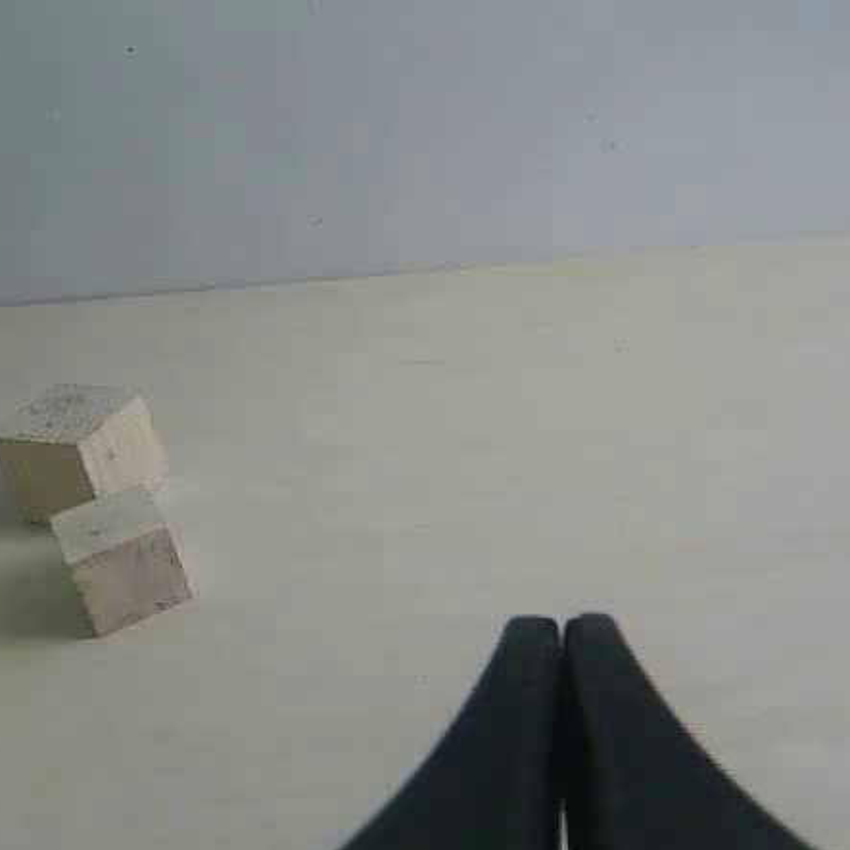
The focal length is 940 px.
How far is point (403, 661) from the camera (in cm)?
37.7
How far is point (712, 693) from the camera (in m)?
0.356
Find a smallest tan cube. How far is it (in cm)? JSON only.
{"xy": [116, 538], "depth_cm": 38.9}
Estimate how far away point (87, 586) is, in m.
0.386
